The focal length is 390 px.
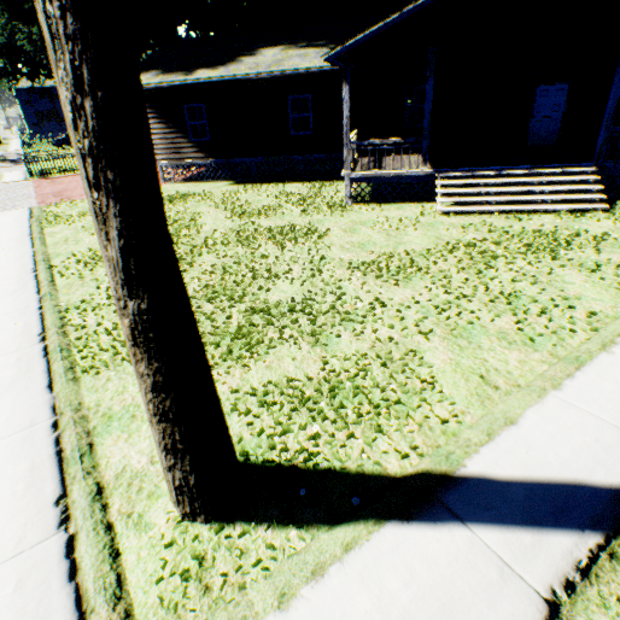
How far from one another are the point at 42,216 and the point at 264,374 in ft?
47.2

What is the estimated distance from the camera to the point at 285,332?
21.6ft

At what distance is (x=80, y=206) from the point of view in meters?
16.2

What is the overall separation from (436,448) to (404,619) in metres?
1.76

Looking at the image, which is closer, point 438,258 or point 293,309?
point 293,309

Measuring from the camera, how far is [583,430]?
435 centimetres

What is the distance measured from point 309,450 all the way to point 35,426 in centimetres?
349

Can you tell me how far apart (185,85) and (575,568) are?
20168 millimetres

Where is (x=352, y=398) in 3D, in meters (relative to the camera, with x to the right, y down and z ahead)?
(0.55, 1.15, 5.08)

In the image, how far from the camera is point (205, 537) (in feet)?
11.8

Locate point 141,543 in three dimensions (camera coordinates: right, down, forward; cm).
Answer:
(-156, 215, 358)

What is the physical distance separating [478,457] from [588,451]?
3.66 feet

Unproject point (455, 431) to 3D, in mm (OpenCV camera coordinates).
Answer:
(1663, 1388, 4546)

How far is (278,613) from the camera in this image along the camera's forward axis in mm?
2987

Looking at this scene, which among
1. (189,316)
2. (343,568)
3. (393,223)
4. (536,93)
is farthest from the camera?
(536,93)

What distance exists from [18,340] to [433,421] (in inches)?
273

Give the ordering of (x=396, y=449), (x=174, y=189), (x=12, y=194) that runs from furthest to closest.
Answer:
(x=12, y=194) > (x=174, y=189) > (x=396, y=449)

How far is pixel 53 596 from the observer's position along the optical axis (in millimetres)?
3143

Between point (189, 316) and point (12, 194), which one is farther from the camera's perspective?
point (12, 194)

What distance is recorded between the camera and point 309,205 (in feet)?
45.4

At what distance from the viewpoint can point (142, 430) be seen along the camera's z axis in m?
4.80

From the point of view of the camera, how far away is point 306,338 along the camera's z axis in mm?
6389

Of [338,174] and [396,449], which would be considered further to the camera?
[338,174]
